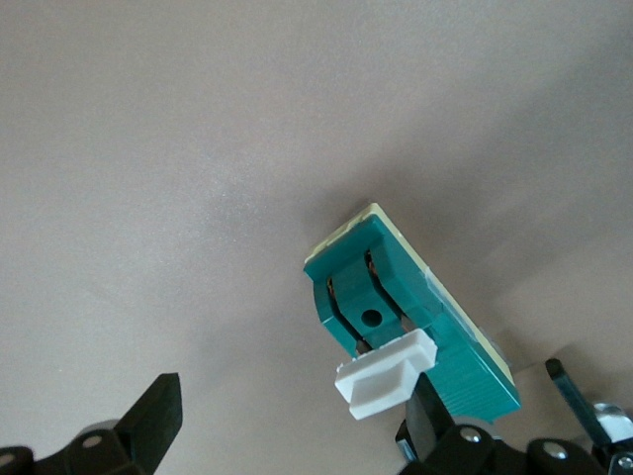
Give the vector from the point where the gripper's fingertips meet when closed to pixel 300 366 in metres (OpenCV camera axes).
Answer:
(-0.001, 0.019, 0.071)

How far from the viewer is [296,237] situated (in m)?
0.203

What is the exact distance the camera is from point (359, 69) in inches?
6.61

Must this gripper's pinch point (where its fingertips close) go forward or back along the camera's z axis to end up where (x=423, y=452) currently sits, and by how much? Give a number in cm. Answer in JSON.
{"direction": "back", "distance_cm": 4.3}

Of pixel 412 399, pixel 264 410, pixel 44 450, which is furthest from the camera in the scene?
pixel 44 450

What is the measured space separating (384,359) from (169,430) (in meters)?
0.083

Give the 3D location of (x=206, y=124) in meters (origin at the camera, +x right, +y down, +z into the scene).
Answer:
(-0.056, -0.057, 0.189)

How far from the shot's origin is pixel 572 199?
0.562ft

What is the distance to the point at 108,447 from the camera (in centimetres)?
10.0

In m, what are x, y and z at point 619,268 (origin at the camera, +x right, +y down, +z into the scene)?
(0.142, 0.014, 0.179)

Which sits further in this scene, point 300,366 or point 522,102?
point 300,366

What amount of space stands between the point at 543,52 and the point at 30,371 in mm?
377

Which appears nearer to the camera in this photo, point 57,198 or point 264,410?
point 57,198

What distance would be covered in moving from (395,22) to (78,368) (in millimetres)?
298

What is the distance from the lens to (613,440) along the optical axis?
198 millimetres

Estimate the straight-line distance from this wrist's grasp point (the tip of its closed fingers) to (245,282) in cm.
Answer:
7.3

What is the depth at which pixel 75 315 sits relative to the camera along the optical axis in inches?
10.00

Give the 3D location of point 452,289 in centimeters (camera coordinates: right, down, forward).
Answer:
(6.9, 2.6, 19.8)

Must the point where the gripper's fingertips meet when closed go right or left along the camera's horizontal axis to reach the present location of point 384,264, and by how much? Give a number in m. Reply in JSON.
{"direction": "right", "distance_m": 0.037}

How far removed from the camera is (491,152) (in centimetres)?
17.0

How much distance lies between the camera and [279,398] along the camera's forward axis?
0.814ft

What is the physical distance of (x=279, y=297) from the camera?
219 mm

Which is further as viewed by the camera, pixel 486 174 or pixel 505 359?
pixel 505 359

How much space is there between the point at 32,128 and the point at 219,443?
0.774ft

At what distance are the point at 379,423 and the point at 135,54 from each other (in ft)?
0.812

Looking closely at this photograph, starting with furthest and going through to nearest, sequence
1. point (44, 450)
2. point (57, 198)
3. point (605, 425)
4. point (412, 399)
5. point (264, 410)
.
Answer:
point (44, 450), point (264, 410), point (57, 198), point (605, 425), point (412, 399)

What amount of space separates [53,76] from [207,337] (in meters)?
0.166
